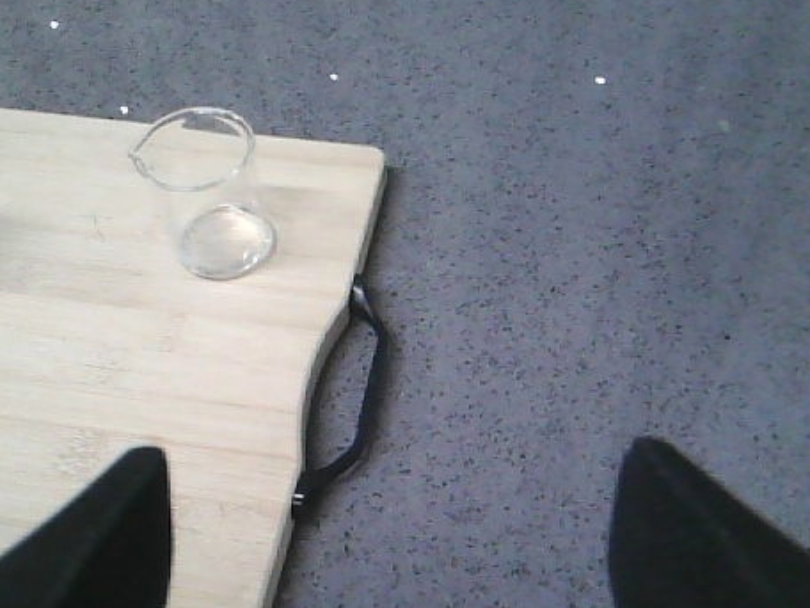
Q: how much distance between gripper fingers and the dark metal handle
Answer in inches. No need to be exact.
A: ~9 inches
